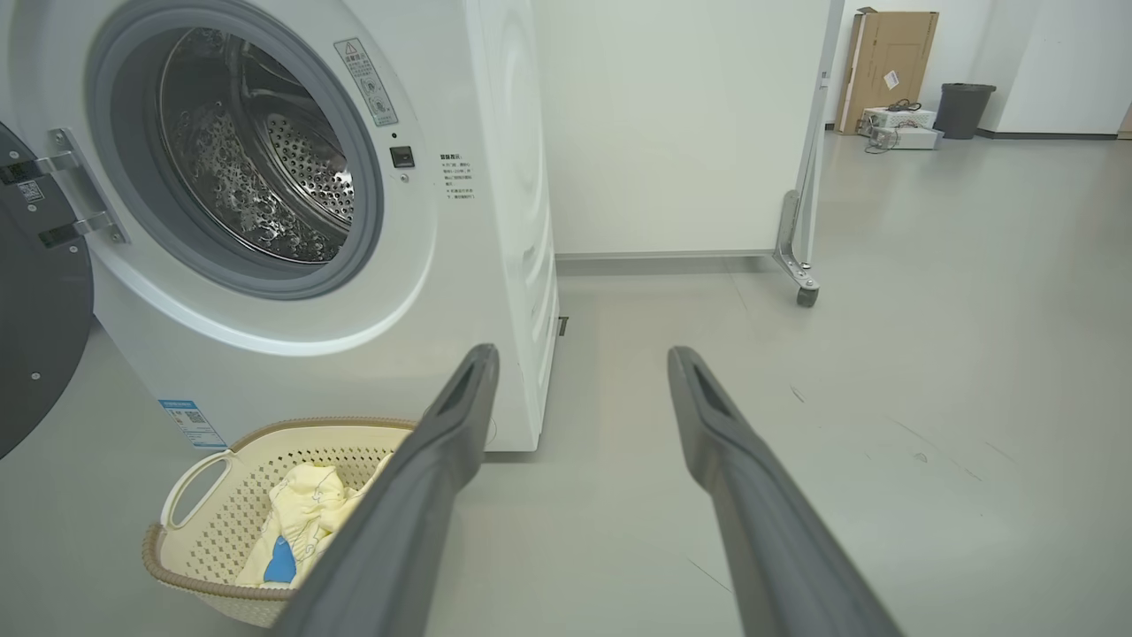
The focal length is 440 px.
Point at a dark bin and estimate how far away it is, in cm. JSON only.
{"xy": [964, 105], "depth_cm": 229.2}
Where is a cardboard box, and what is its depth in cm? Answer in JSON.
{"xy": [884, 63], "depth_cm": 244.1}
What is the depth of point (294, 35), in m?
0.402
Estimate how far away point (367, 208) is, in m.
0.485
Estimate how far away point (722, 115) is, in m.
0.966
